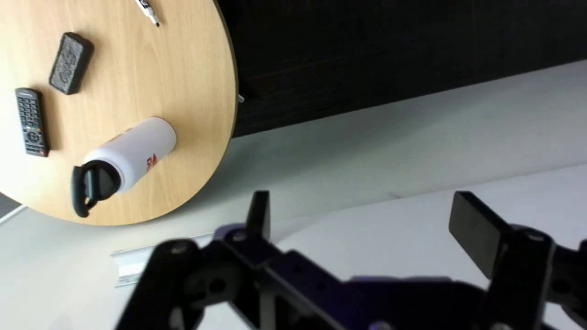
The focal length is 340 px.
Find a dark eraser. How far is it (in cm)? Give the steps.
Position in the image: (69, 64)
Edge pixels: (60, 91), (80, 35)
Size in pixels = √((80 - 60)² + (91 - 35)²) = 59 px
Physical size ≈ 12.8 cm
Depth = focal length · physical size / size in pixels = 340 · 12.8 / 59 = 73.8 cm
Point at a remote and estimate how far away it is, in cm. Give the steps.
Position in the image: (32, 121)
Edge pixels: (27, 88), (37, 155)
Size in pixels = √((37 - 27)² + (155 - 88)²) = 68 px
Physical size ≈ 15.5 cm
Depth = focal length · physical size / size in pixels = 340 · 15.5 / 68 = 77.5 cm
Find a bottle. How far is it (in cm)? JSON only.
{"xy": [142, 144], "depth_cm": 64.7}
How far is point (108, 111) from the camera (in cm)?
75.2
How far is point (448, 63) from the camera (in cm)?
138.2
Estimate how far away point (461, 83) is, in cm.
141.2
